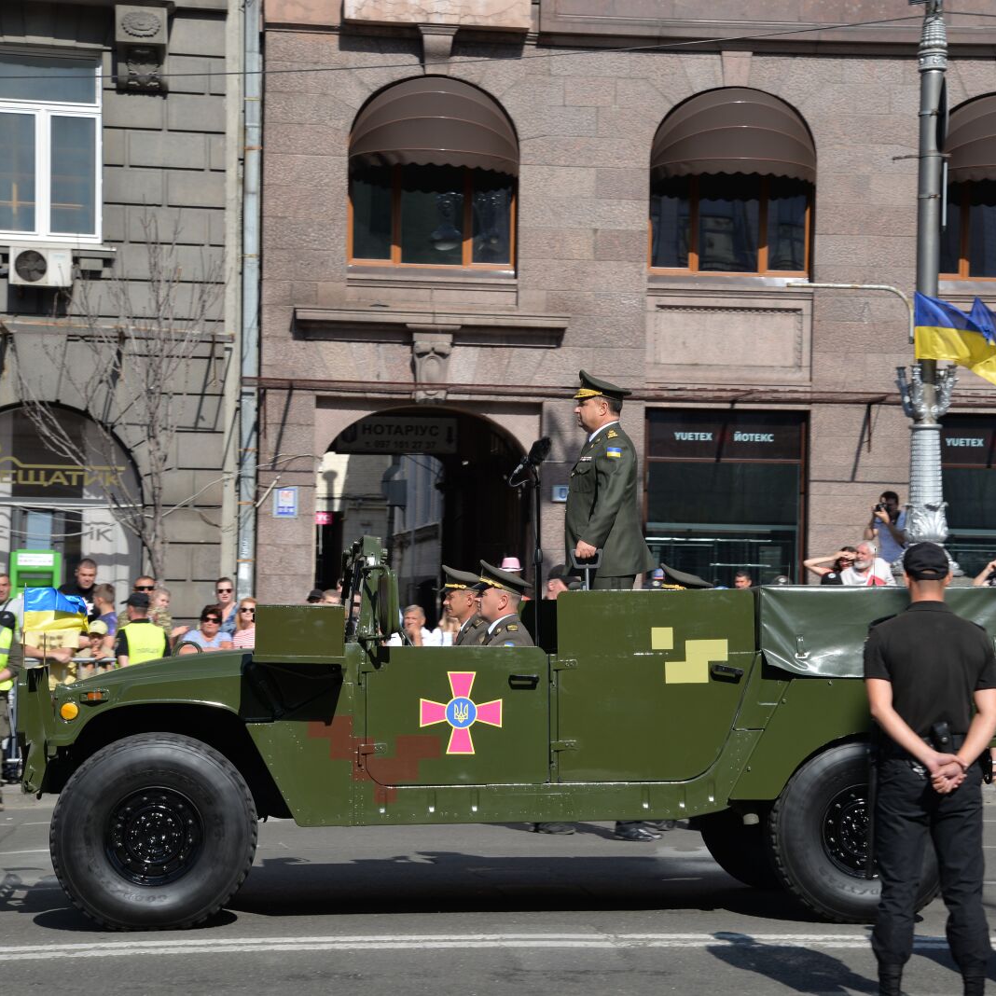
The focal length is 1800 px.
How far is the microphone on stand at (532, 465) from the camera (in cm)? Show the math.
Endpoints: (550, 437), (513, 487)
True size ≈ 40.7 cm
Size in pixels = √((550 − 513)² + (487 − 437)²) = 62 px
Depth = focal length × true size / size in pixels = 1800 × 40.7 / 62 = 1181.6 cm
